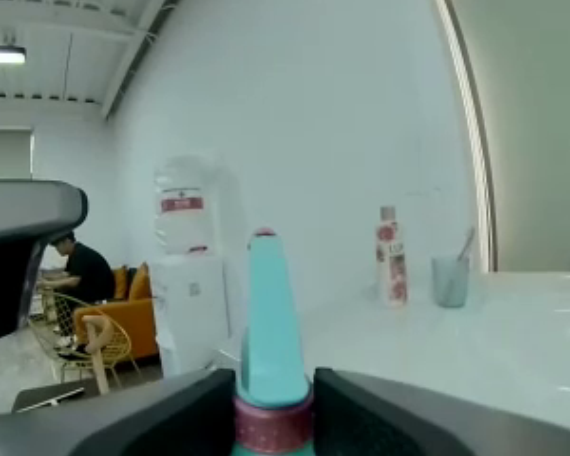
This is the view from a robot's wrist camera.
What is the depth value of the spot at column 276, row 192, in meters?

1.043

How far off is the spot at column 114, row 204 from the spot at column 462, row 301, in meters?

3.936

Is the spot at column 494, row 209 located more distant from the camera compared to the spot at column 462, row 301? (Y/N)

Y.

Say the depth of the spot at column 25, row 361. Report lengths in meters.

1.997

